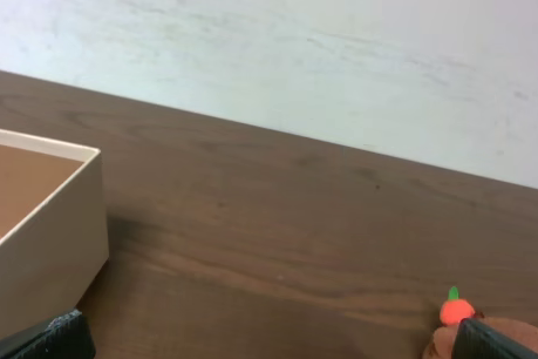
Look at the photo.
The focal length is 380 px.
How much more must the gripper move forward for its fingers to be level with the brown plush toy at (521, 331), in cm?
9.6 centimeters.
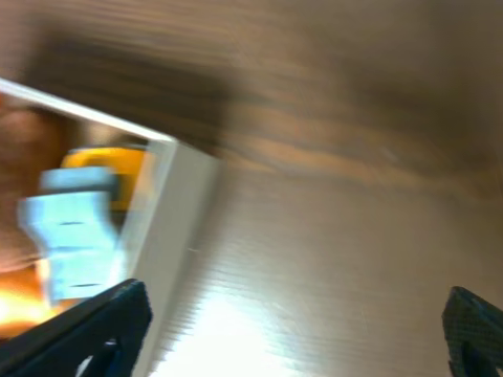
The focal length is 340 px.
How much more must the gripper move forward for its fingers to be level with the brown furry plush toy at (14, 147), in cm?
12.7 centimeters.
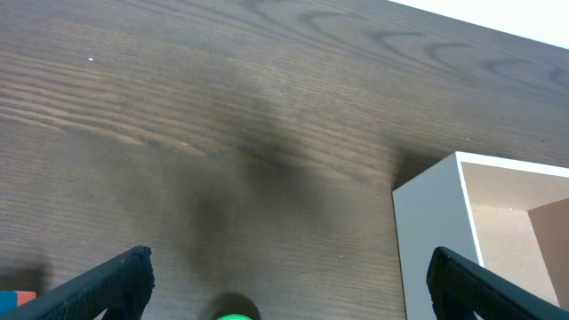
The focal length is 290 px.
How much more must the gripper move forward for its fingers to be level with the box at (483, 205), in cm?
21.4 centimeters.
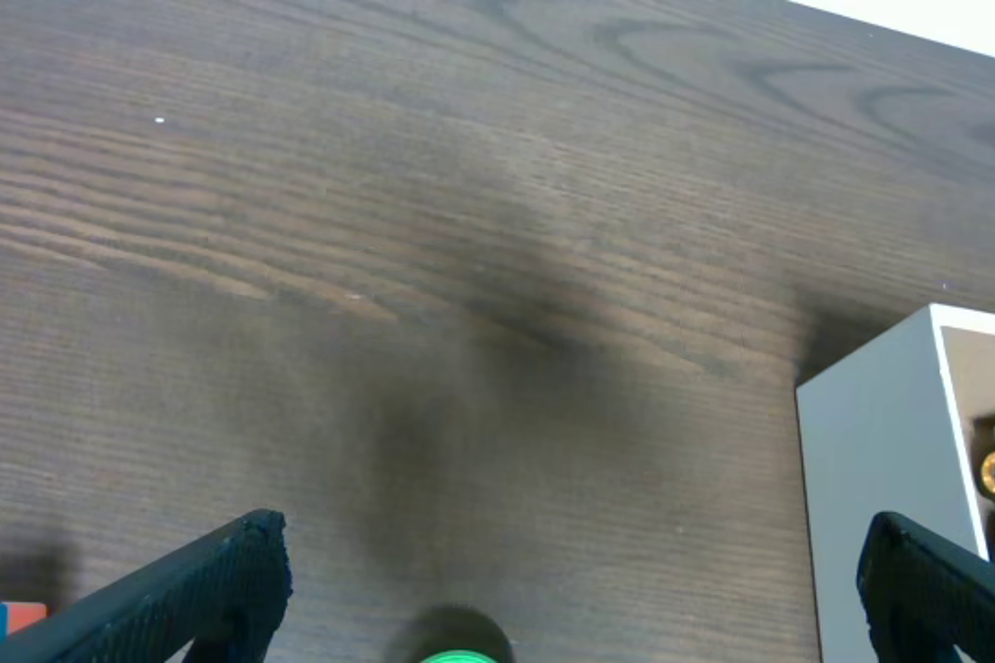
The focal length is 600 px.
How much more must the gripper move forward for its fingers to be level with the box at (964, 367), in cm?
16.7 centimeters.
